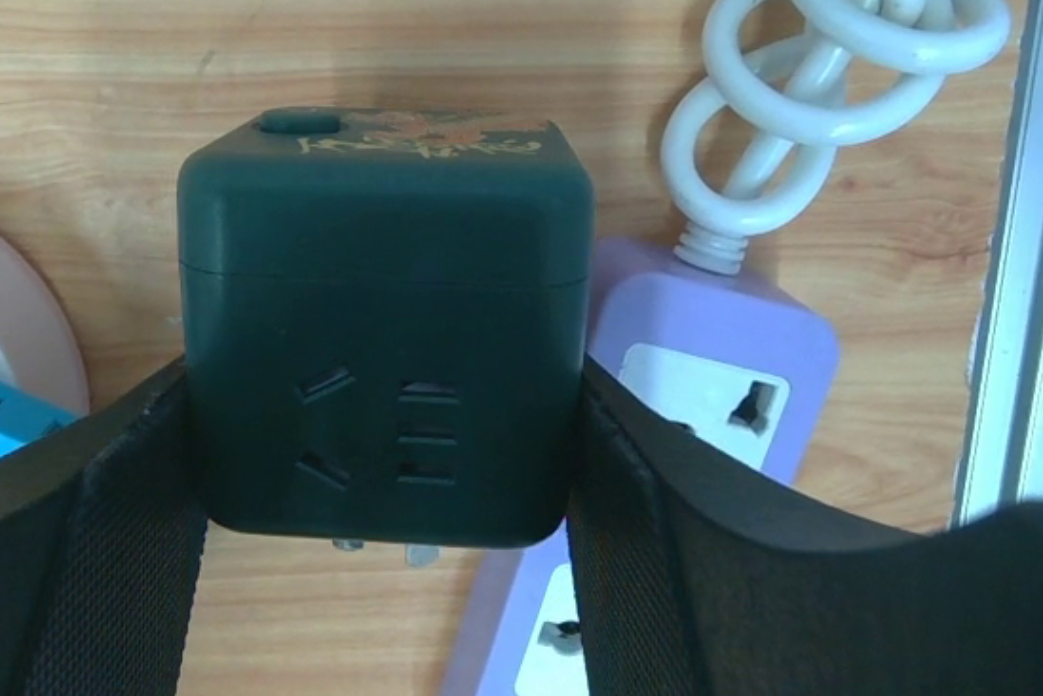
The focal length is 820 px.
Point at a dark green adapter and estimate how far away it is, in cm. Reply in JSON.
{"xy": [386, 227], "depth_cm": 10.5}
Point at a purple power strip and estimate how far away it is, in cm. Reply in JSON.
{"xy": [700, 333], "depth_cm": 15.7}
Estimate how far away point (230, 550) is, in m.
0.076
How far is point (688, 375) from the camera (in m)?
0.159
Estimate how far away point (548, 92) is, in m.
0.177
